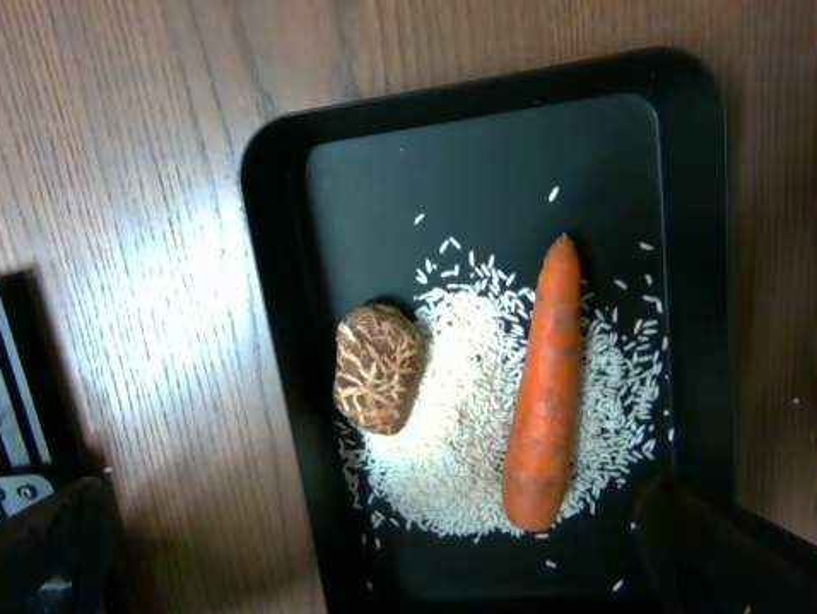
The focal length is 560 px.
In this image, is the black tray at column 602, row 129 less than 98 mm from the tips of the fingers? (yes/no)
no

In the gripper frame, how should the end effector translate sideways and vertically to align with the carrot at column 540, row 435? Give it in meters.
right: 0.075 m and down: 0.090 m

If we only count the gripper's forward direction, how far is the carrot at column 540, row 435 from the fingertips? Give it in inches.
about 5.1 in

